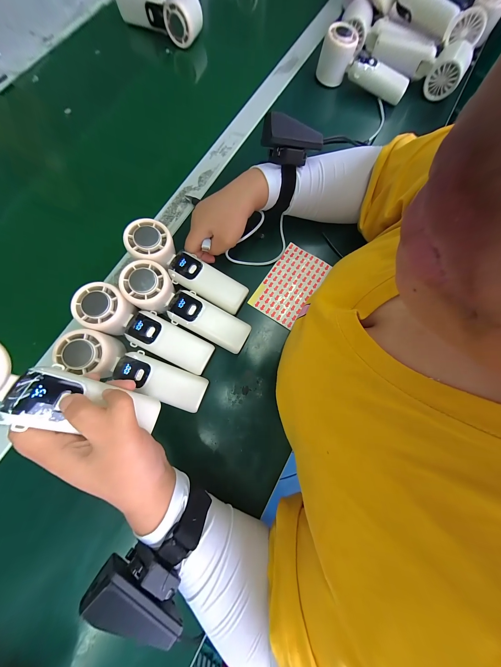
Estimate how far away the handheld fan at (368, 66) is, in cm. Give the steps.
Opposite edges: (319, 55), (408, 80)
Actual span ≈ 16.6 cm
Span in the image = sqrt((408 - 319)^2 + (80 - 55)^2) = 92 px
Focal length ≈ 210 px
Depth = focal length * actual span / span in the image = 210 * 16.6 / 92 = 37.9 cm
